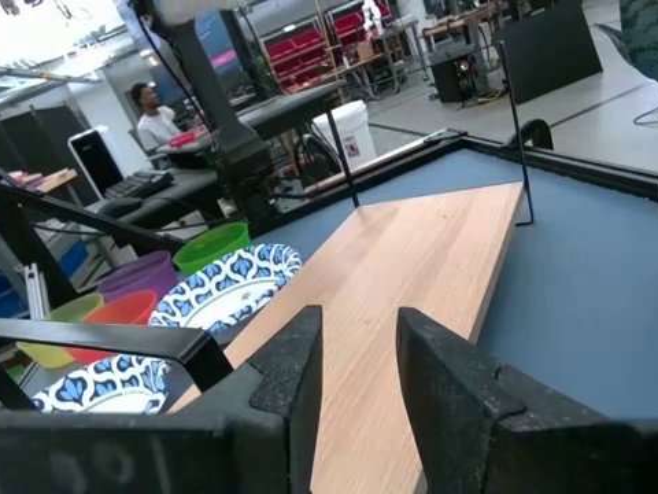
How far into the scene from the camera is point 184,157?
1.356m

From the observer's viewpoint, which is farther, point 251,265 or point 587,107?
point 587,107

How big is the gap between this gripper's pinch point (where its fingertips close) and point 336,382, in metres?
0.212

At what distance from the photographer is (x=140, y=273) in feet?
2.339

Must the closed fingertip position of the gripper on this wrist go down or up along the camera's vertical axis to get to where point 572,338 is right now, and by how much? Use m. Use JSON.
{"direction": "down", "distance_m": 0.046}

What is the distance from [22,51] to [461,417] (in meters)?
5.643

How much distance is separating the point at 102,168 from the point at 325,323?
191.8 cm

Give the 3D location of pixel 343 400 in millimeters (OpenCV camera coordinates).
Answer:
(9, 100, 291)

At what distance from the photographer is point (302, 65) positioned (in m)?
5.490

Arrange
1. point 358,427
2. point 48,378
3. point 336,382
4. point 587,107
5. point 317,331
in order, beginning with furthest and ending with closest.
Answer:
point 587,107 → point 48,378 → point 336,382 → point 358,427 → point 317,331

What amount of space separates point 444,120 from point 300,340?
573.4cm

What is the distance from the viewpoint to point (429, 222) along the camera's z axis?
19.17 inches

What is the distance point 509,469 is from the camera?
2.12 inches

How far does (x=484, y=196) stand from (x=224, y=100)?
450 millimetres

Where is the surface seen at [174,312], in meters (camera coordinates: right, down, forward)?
(-0.192, 0.082, 0.551)

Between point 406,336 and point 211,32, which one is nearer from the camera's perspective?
point 406,336

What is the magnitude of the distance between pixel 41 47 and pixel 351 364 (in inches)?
214.58

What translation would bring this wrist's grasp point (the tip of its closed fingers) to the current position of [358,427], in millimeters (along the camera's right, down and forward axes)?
(10, 87, 156)

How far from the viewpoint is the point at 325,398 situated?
295 mm

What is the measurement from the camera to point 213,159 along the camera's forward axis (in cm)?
74.7

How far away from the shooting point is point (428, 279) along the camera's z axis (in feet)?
1.269

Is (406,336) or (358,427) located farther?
(358,427)

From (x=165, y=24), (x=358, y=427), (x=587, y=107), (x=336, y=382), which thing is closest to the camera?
(x=358, y=427)

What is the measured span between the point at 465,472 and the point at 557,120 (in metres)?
4.904

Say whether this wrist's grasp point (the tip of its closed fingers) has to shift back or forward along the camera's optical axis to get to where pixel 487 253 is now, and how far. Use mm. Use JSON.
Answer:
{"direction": "forward", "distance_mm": 285}

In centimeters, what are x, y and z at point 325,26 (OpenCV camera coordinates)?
(-4.3, -257.2, 525.5)

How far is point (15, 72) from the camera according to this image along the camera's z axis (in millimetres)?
4316
